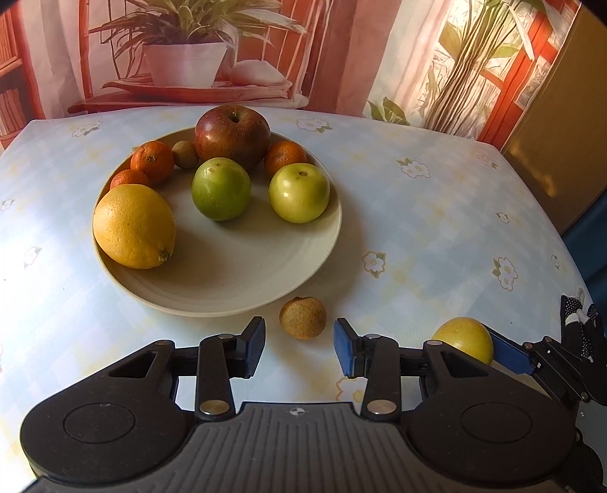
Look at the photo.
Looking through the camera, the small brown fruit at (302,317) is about 16.1cm away.
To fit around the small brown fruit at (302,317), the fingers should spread 2.8cm.
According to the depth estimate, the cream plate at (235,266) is 19.3cm from the camera.
